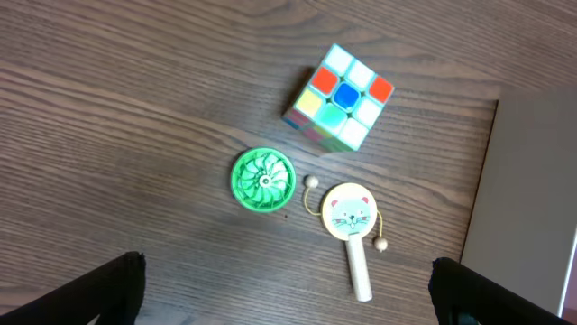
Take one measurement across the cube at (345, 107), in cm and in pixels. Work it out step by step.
True size ≈ 5.6 cm
Edge pixels: (308, 81), (372, 126)
Size in pixels = sqrt((372 - 308)^2 + (126 - 81)^2) = 78 px
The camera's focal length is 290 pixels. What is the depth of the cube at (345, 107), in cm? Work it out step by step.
Depth = focal length * true size / size in pixels = 290 * 5.6 / 78 = 20.8 cm
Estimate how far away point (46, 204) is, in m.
0.225
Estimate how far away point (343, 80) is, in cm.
20.6
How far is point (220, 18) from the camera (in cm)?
24.6
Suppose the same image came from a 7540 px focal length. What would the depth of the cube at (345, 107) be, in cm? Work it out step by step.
Depth = focal length * true size / size in pixels = 7540 * 5.6 / 78 = 541.3 cm
